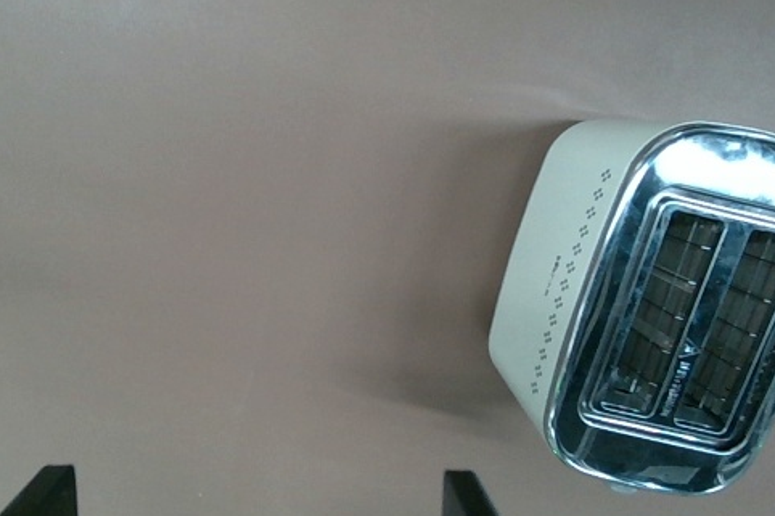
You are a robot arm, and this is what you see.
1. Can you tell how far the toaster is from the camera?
42.0 cm
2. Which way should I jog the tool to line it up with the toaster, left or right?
Right
